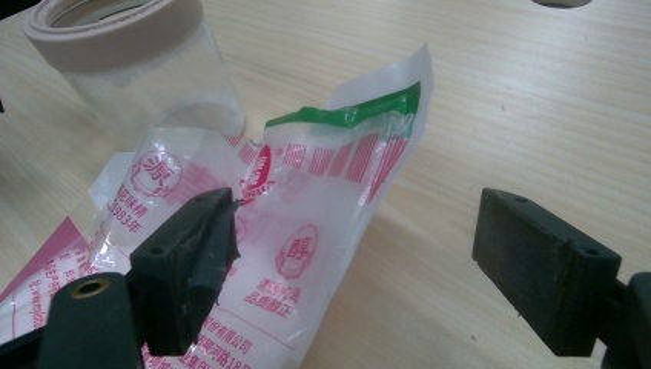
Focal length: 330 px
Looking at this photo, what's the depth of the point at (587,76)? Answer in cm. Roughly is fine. 22 cm
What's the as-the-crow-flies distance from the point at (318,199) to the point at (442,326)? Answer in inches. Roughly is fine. 3 in
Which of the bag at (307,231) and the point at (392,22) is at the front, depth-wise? the bag at (307,231)
